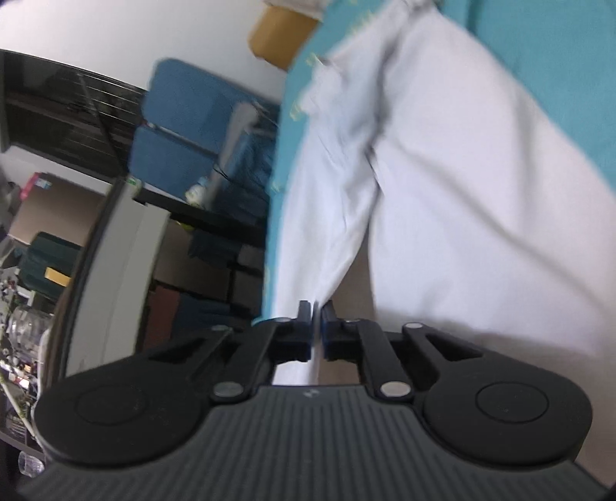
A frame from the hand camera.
Can you tell how far the surface at (175, 94) is from the camera? No need to be exact.
1067 mm
Point to the blue chair. It may not be in the frame, in which case answer "none".
(185, 127)
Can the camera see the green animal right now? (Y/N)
N
